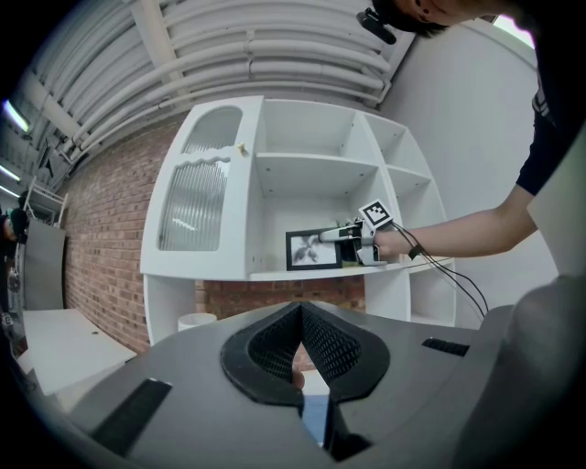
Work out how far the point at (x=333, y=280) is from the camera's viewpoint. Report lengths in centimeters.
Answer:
59.2 cm
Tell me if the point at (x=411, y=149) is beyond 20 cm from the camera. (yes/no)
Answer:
yes
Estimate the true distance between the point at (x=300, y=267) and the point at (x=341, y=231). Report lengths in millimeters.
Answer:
147 mm
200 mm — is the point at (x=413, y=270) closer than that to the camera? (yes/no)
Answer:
no
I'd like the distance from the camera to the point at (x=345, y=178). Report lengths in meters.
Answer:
0.453 m
